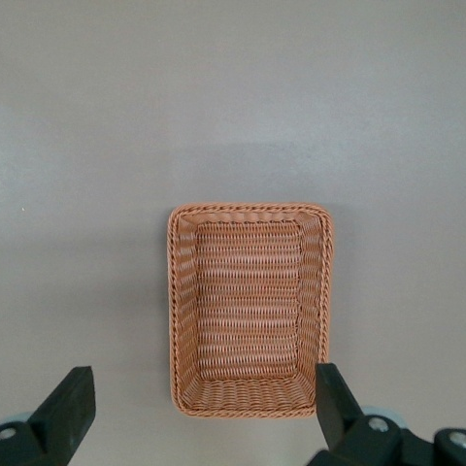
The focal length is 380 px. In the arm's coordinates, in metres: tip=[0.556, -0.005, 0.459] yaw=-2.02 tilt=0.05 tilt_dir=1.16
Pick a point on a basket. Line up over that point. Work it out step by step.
Basket: at (250, 264)
Going straight down, the gripper lands at: (234, 239)
Gap right in the picture ~ 0.026 m
Gap up in the picture ~ -0.041 m
Picture right, in the arm's axes = (cos(yaw), sin(yaw)) = (cos(-2.02), sin(-2.02)) = (-0.434, -0.901)
Picture up, in the arm's axes = (-sin(yaw), cos(yaw)) = (0.901, -0.434)
Move = gap right * picture right + gap up * picture up = 0.026 * (-0.434, -0.901) + (-0.041) * (0.901, -0.434) = (-0.048, -0.006) m
New position = tip + move = (0.556, -0.005) + (-0.048, -0.006) = (0.508, -0.011) m
Length of the move = sqrt((-0.048)**2 + (-0.006)**2) = 0.048 m
Already lined up (within 0.02 m)? 0.048 >= 0.02, so no
